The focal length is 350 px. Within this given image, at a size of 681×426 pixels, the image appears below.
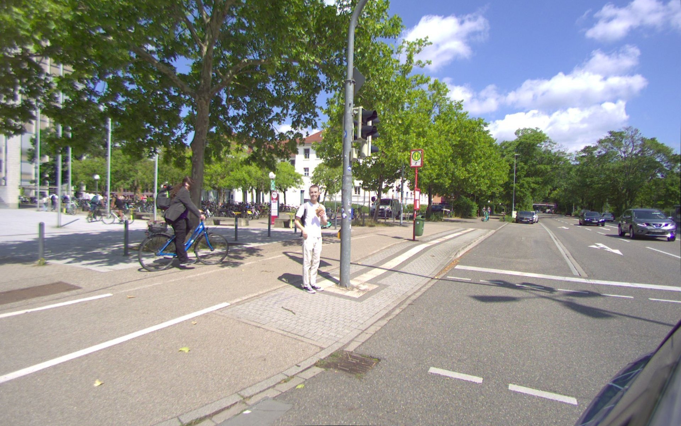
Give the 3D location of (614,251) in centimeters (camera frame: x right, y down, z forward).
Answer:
(1031, 152, 1305)

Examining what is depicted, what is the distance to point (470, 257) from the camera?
10.5 m

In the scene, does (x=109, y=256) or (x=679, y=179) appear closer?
(x=109, y=256)

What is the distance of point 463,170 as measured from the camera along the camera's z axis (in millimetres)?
29315

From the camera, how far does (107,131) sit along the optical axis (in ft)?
34.3

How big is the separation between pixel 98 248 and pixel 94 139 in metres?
3.08

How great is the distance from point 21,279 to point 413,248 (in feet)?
29.5

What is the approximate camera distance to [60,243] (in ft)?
37.4

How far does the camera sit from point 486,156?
108 ft

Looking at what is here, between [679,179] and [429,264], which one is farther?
[679,179]

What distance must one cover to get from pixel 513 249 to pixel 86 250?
1348 cm

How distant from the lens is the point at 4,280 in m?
5.71

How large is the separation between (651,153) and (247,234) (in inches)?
3002

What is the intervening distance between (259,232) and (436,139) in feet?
38.6

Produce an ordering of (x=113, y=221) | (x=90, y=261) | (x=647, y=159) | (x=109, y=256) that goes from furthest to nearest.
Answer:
(x=647, y=159) → (x=113, y=221) → (x=109, y=256) → (x=90, y=261)

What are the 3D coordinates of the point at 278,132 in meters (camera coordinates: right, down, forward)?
(-2.00, -2.58, 12.32)

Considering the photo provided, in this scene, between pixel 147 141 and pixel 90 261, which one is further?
pixel 147 141

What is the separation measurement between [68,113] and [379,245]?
9534 mm

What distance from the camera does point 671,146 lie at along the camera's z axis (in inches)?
2260

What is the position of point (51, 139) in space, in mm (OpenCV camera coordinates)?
(-7539, -1760, 9323)

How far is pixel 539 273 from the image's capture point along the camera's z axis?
836 centimetres

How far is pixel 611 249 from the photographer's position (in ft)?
45.2

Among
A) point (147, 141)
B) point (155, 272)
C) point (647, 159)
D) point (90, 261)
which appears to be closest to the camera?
point (155, 272)
